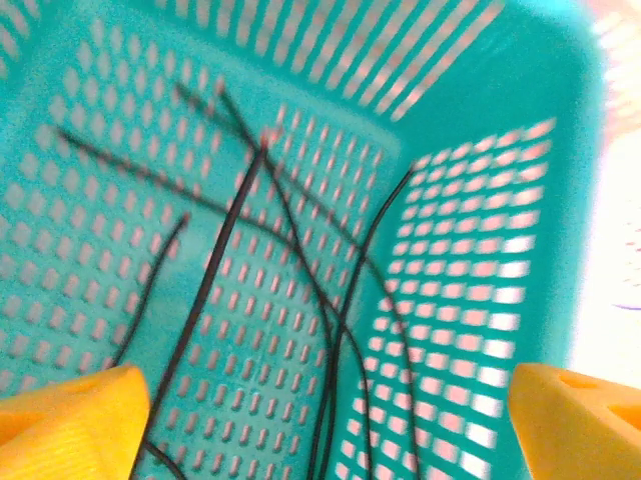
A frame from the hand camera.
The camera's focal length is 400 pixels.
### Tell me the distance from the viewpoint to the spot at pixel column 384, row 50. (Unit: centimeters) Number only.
19.1

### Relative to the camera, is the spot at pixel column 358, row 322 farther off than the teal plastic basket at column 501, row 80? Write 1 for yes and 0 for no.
1

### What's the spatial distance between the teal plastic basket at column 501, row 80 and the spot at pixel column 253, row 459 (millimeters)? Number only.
218

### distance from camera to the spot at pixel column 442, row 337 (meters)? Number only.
0.171

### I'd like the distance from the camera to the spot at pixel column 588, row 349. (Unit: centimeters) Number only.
27.0

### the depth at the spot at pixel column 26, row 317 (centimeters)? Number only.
17.1

